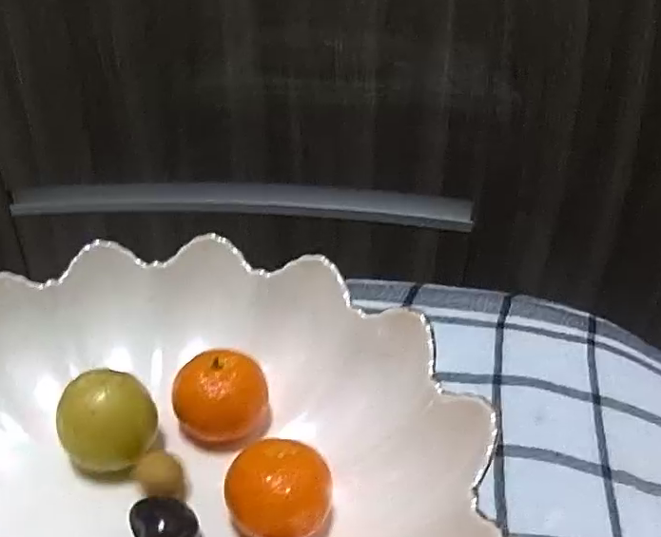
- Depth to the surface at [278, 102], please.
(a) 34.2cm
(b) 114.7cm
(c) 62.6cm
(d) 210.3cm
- c
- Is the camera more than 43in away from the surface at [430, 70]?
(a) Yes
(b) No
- b
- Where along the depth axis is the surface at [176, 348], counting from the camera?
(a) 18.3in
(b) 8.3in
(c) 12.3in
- c
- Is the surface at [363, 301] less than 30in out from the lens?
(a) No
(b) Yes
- b
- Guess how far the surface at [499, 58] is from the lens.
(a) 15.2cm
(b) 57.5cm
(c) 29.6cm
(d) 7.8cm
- b
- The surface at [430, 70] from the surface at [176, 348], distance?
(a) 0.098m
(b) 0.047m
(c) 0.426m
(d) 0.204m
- c
